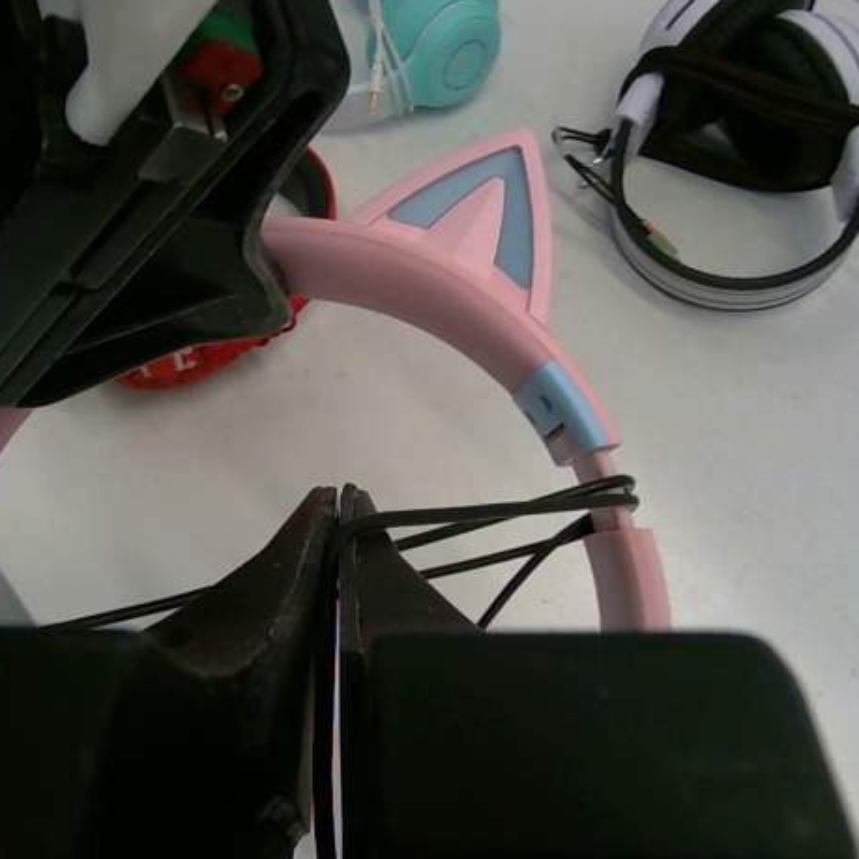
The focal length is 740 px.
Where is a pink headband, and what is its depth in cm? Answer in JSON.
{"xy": [446, 253], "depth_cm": 17.2}
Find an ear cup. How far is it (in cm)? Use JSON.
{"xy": [440, 10], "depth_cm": 43.3}
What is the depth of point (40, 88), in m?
0.071
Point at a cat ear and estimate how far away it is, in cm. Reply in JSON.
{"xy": [474, 206], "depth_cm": 17.7}
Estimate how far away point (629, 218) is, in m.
0.416
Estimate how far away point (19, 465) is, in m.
0.394
